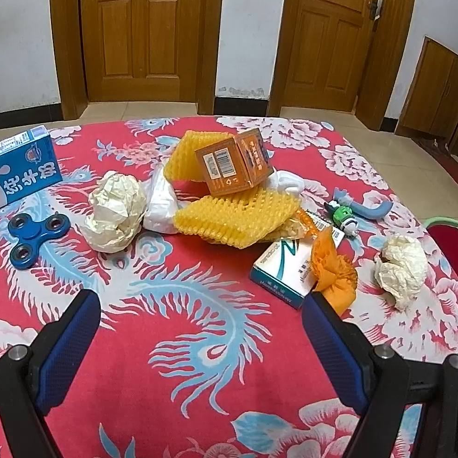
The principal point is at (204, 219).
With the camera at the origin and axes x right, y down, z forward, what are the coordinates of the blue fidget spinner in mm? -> (-161, 17, 236)
